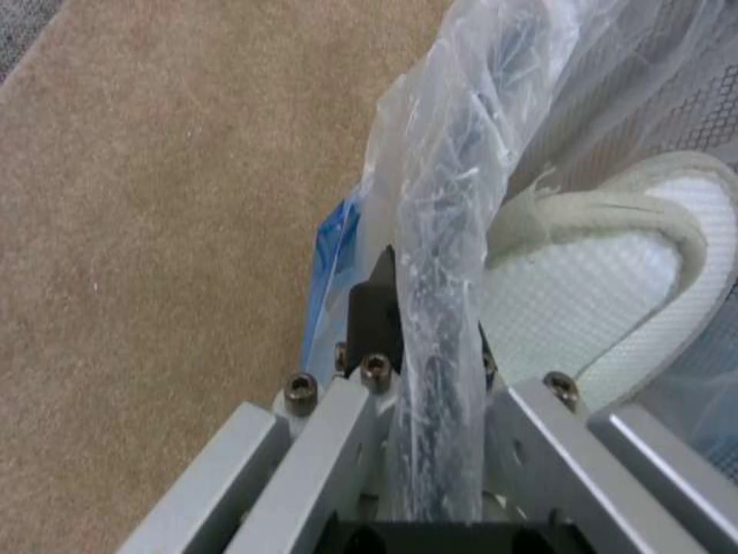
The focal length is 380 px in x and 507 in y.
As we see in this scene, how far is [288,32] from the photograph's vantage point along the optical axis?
475mm

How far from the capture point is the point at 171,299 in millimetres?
358

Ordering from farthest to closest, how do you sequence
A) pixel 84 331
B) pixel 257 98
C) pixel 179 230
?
pixel 257 98 > pixel 179 230 > pixel 84 331

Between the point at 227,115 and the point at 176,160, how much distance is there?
0.068 metres

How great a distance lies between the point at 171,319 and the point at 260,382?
0.312 feet

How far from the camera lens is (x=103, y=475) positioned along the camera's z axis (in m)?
0.311

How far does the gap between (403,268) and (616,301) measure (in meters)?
0.134

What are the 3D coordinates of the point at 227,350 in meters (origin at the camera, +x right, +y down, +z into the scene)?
(-0.136, 0.051, 0.364)

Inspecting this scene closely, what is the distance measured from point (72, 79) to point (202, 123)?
0.125 metres

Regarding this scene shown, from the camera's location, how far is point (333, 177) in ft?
1.455

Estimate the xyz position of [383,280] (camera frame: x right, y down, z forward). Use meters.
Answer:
(0.005, 0.000, 0.129)

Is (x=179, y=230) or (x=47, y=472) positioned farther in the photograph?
(x=179, y=230)

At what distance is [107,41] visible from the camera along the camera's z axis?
0.397 metres

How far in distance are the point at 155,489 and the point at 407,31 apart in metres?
0.504

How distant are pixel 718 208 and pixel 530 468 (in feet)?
0.593

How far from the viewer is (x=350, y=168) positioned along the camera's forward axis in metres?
0.454

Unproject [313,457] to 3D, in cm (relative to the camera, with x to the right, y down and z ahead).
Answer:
(-1.1, 2.6, 7.3)

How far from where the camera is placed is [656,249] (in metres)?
0.180

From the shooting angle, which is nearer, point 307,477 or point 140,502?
point 307,477

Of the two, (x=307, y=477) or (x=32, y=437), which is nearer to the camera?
(x=307, y=477)

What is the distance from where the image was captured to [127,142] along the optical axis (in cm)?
37.8

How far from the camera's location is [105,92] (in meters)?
0.383

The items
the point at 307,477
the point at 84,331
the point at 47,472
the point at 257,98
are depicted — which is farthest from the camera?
the point at 257,98
